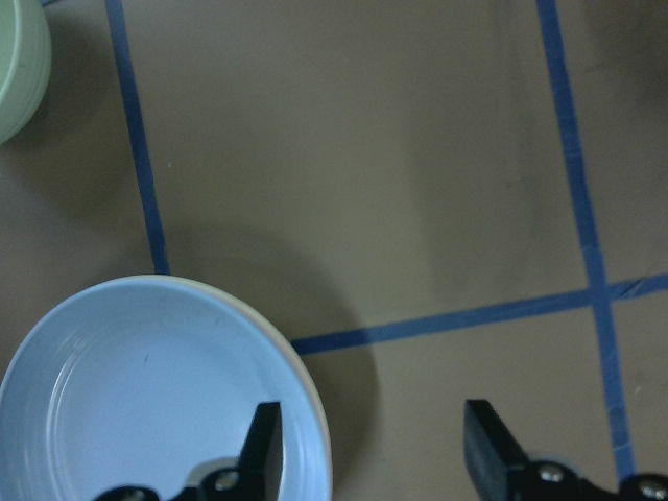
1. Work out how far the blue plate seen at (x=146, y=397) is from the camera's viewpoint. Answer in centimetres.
around 31.0 centimetres
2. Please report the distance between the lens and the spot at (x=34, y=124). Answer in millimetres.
around 328 millimetres
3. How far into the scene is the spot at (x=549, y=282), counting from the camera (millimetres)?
around 303 millimetres
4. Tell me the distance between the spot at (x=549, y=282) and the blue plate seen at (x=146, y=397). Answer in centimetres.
around 26.5 centimetres
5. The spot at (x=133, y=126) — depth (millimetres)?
around 323 millimetres
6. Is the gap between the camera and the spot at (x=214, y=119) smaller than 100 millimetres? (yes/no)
no
